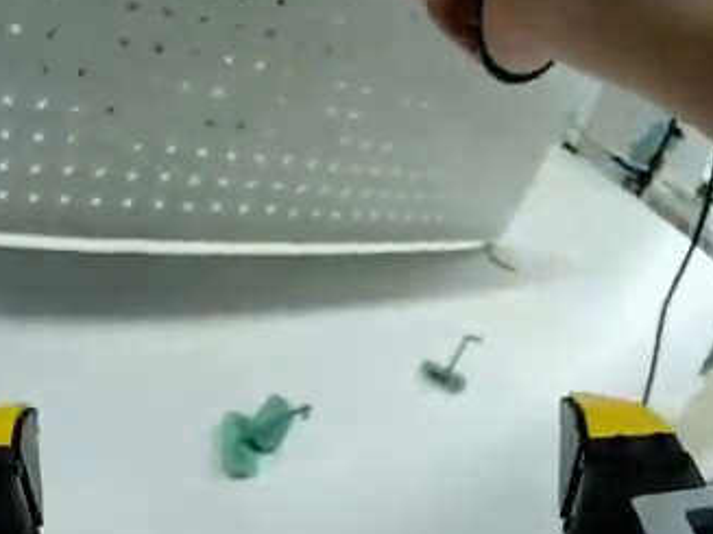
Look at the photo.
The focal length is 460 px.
Please tell me the depth of the thin metal stem at (456, 354) as seen from the camera.
Answer: 410 millimeters
Give the depth of the crumpled-looking green plastic hook at (256, 430) relative to the camera.
Answer: 281 millimeters
Ranking the surface at (68, 83) and the surface at (365, 73) by distance from the camera, which comes out farther?
Answer: the surface at (365, 73)
In three-dimensional space, how far apart are the crumpled-looking green plastic hook at (256, 430) and the thin metal stem at (456, 354)?
Answer: 201 millimeters
